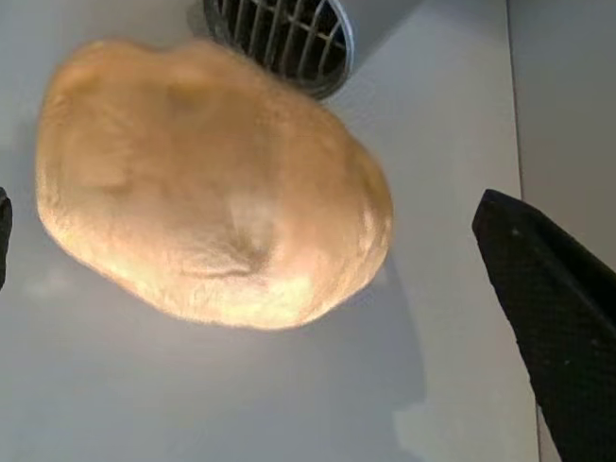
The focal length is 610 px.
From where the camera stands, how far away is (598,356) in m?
0.095

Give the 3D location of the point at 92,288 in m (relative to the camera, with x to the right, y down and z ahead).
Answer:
(-0.056, 0.015, 0.151)

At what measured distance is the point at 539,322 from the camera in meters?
0.109

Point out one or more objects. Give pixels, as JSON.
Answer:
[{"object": "tan potato", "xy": [212, 180]}]

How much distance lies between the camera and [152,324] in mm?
153

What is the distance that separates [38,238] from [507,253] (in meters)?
0.112

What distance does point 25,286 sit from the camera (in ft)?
0.476

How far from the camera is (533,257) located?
111 millimetres

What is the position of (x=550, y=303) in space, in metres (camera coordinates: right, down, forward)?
(0.038, 0.012, 0.106)

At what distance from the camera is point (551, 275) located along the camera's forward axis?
106 millimetres

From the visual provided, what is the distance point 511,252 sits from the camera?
117 millimetres

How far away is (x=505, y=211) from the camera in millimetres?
121
